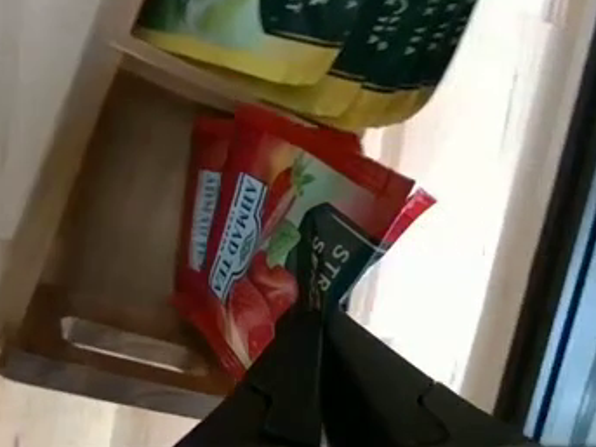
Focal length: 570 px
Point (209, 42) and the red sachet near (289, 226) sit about 5.6 centimetres from each other.
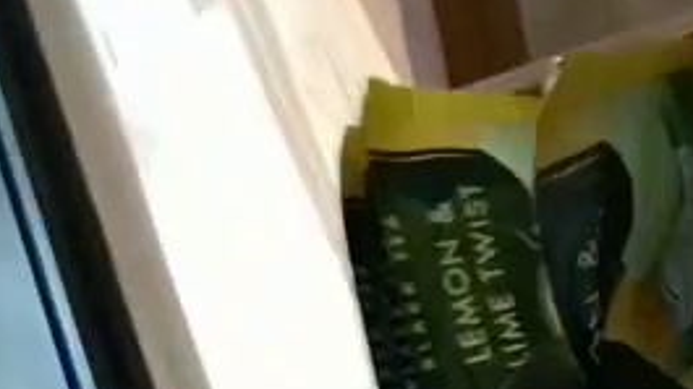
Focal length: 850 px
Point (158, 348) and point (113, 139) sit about 7.1 centimetres from each other.
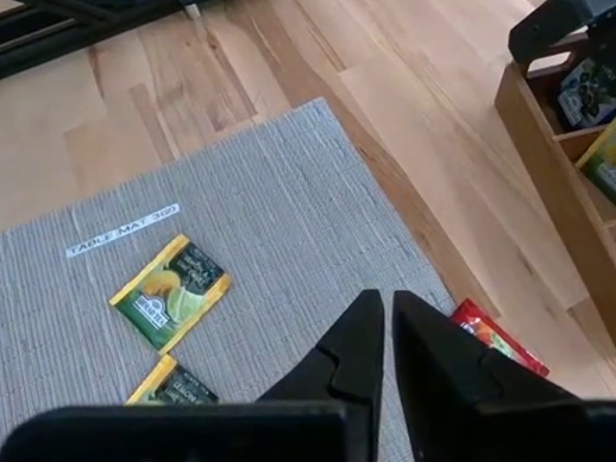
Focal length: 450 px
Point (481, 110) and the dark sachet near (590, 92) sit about 9.0 centimetres from each other.
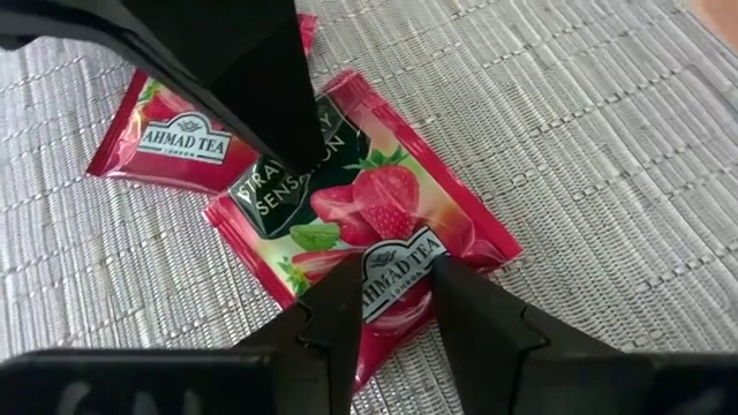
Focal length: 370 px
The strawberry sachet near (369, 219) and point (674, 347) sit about 8.9 centimetres from each other.
